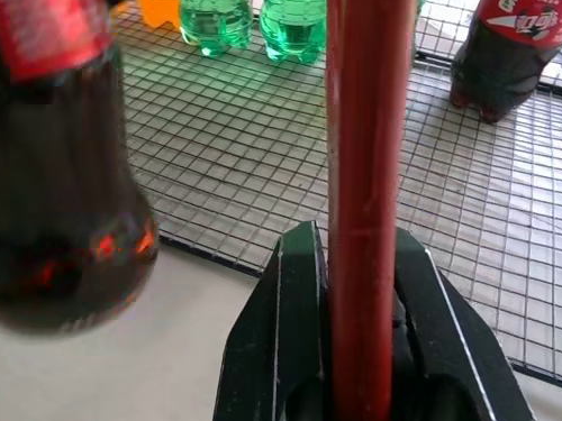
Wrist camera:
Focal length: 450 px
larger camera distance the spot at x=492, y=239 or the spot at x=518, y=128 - the spot at x=518, y=128
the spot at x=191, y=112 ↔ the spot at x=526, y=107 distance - 10.1 inches
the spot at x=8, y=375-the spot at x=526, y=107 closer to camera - the spot at x=8, y=375
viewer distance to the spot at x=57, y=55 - 3.9 inches
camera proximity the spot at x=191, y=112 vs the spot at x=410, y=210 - the spot at x=410, y=210
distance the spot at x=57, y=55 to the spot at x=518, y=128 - 12.4 inches
